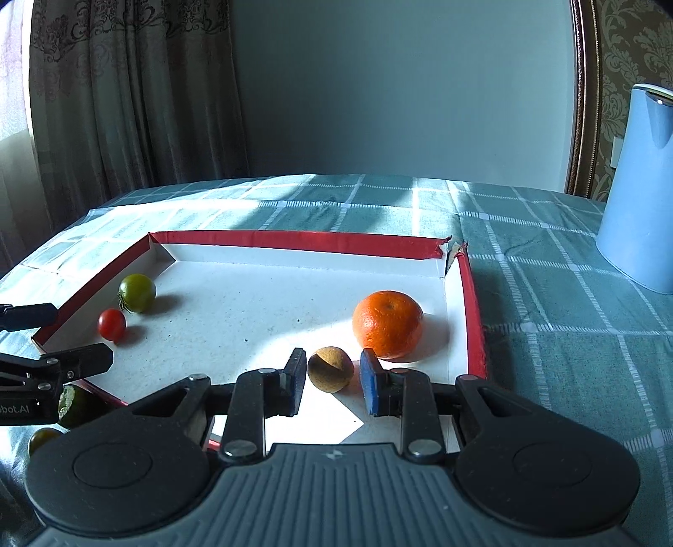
depth check: the red cherry tomato located at (x=112, y=323) vs the shallow red-rimmed tray located at (x=295, y=240), which is farther
=> the shallow red-rimmed tray
Tell me how far into the scene the green fruit located at (x=78, y=404) sits, measured from the camera. Measure in centimetres. No need to be exact.
=> 13cm
Given the orange mandarin located at (x=387, y=323) and the small brown round fruit located at (x=330, y=368), return the one farther from the camera.
=> the orange mandarin
Estimate depth: the green tomato located at (x=136, y=293). Measure in centimetres. No need to be exact.
=> 23cm
What's the range from the camera to the point at (x=321, y=208), in centimetres? No need to be exact.
=> 41cm
Now find how far the point at (x=502, y=52) is from the point at (x=136, y=89). Measure in centimetres. No need to be exact.
=> 113cm
which one closer to camera, the point at (x=524, y=51) or the point at (x=298, y=163)?
=> the point at (x=524, y=51)
which one closer to camera, the point at (x=136, y=89) or the point at (x=511, y=297)?
=> the point at (x=511, y=297)
